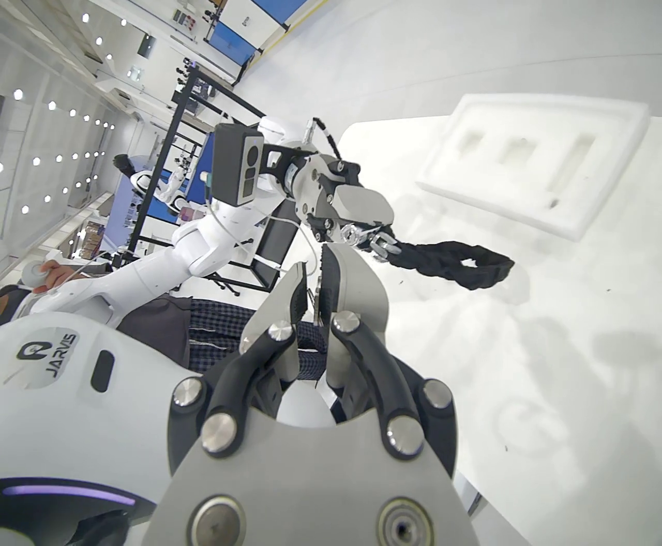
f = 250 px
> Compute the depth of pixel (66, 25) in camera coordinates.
About 452.3 cm
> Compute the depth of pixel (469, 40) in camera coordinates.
About 124.1 cm
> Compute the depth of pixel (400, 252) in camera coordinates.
About 22.0 cm
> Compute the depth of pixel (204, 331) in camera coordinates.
About 88.3 cm
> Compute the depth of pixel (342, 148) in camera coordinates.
About 86.3 cm
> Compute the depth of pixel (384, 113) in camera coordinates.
About 162.9 cm
